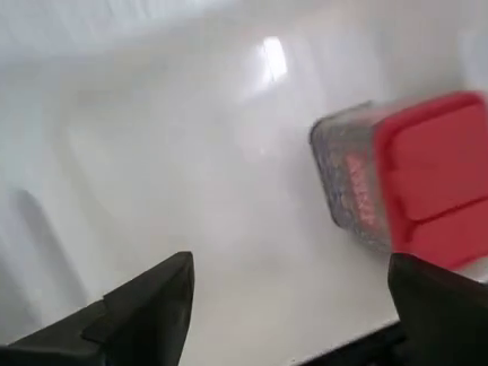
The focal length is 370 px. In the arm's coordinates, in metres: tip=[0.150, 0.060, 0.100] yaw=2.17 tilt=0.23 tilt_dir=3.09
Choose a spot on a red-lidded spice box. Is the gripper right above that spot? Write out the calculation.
Red-lidded spice box: at (417, 182)
Where the gripper would land: (256, 207)
Offset right in the picture ≈ 0.048 m
Offset up in the picture ≈ 0.023 m
Picture right, in the arm's axes = (cos(yaw), sin(yaw)) = (cos(2.17), sin(2.17)) = (-0.564, 0.826)
Picture up, in the arm's axes = (-sin(yaw), cos(yaw)) = (-0.826, -0.564)
Move = offset right * picture right + offset up * picture up = 0.048 * (-0.564, 0.826) + 0.023 * (-0.826, -0.564) = (-0.046, 0.027) m
Goal = tip + move = (0.150, 0.060) + (-0.046, 0.027) = (0.104, 0.087) m
Distance to move = sqrt((-0.046)^2 + 0.027^2) = 0.053 m
Lined up (within 0.02 m)? 0.053 >= 0.02, so no
